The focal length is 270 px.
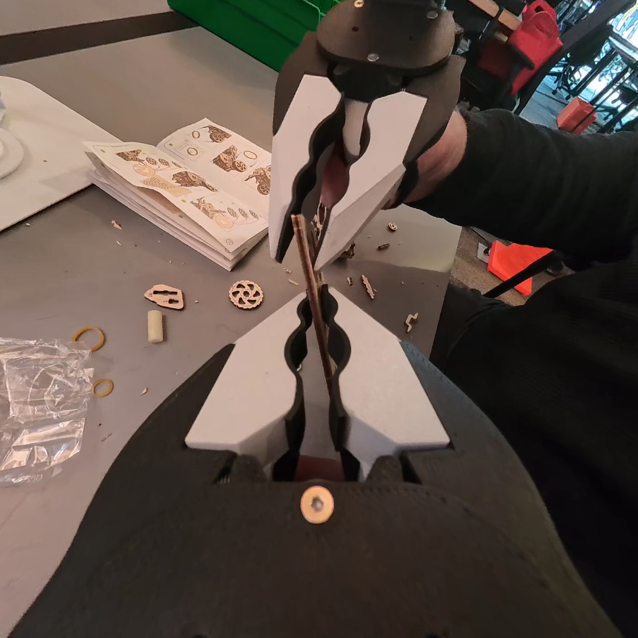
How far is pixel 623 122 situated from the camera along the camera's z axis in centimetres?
351.8

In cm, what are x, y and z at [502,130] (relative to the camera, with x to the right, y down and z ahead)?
(16.4, -16.8, 23.8)

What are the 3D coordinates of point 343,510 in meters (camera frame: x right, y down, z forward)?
(0.004, 0.035, 0.049)

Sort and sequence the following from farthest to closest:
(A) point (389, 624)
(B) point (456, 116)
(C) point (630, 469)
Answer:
1. (B) point (456, 116)
2. (C) point (630, 469)
3. (A) point (389, 624)

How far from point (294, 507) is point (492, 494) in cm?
4.0

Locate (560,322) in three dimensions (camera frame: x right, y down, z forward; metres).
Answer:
(0.195, 0.003, 0.216)

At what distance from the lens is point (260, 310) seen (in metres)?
0.261

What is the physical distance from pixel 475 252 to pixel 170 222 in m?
1.828

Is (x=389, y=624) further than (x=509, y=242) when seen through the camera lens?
No

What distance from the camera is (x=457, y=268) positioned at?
152.9 centimetres

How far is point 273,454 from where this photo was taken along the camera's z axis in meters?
0.071

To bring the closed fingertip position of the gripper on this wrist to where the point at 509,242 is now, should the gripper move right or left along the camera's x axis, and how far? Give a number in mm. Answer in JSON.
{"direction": "right", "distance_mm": 1320}

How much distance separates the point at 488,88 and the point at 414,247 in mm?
2022

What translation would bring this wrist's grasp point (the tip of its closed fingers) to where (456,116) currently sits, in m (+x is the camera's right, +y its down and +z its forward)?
(0.111, -0.148, 0.064)

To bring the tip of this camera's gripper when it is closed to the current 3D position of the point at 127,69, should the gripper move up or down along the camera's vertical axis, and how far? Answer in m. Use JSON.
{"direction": "up", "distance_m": 0.319}

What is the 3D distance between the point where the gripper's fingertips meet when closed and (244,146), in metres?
0.293

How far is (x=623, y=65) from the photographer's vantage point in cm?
343.4

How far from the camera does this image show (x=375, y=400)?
7.4 centimetres

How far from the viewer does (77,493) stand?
16.6cm

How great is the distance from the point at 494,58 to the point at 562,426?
2210 mm

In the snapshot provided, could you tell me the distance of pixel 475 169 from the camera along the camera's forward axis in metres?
0.243

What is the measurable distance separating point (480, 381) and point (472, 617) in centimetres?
24.5

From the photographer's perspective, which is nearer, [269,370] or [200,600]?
[200,600]

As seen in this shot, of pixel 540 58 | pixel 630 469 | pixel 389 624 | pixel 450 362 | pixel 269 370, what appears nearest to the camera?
pixel 389 624

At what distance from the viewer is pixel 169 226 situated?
260mm

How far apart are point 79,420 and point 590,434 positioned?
1.081ft

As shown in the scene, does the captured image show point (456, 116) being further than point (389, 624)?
Yes
